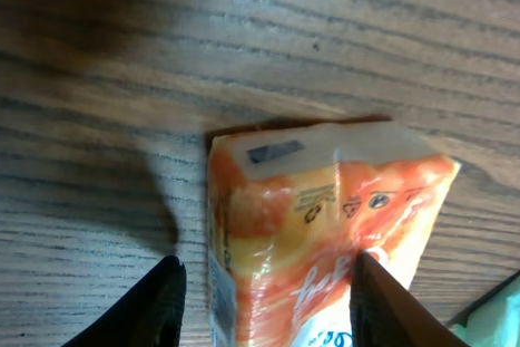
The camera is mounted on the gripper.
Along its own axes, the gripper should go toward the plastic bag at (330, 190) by fifteen millimetres right and thirty-two millimetres up.
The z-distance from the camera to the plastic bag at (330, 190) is seventy-four millimetres.
